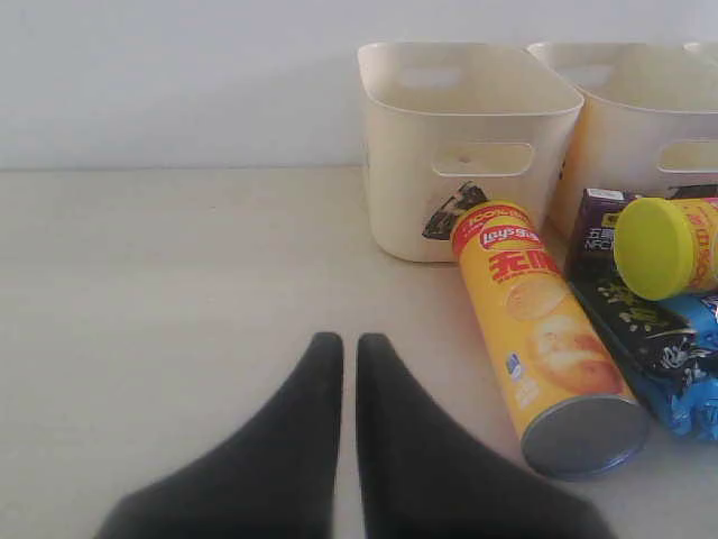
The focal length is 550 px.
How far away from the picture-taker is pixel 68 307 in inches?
17.45

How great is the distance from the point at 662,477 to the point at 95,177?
617 millimetres

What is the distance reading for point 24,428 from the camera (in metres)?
0.342

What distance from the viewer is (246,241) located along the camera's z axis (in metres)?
0.532

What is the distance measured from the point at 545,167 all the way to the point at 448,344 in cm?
16.9

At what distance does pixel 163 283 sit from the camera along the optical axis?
472mm

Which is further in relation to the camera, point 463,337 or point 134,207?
point 134,207

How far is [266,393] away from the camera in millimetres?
367

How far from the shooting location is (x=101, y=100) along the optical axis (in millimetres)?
617

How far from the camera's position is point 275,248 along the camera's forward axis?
52.0cm

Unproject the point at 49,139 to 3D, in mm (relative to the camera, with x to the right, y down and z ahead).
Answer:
(-350, -119, 635)

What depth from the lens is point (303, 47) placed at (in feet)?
2.001

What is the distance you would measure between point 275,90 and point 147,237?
22.3 cm

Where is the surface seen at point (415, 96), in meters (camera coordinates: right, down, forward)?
(0.068, -0.174, 0.647)

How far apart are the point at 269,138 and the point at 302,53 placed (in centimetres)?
10.7

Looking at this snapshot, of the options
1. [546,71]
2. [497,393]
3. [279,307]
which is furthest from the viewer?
[546,71]

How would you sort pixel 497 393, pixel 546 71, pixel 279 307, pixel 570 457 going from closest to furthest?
pixel 570 457, pixel 497 393, pixel 279 307, pixel 546 71

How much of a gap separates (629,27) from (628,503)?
54.4 cm

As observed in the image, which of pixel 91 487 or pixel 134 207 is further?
pixel 134 207

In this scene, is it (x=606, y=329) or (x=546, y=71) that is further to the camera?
(x=546, y=71)

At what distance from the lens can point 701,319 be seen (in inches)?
13.87

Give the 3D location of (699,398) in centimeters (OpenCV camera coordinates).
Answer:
(19.3, 8.6, 31.5)

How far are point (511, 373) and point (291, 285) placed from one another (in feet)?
0.693
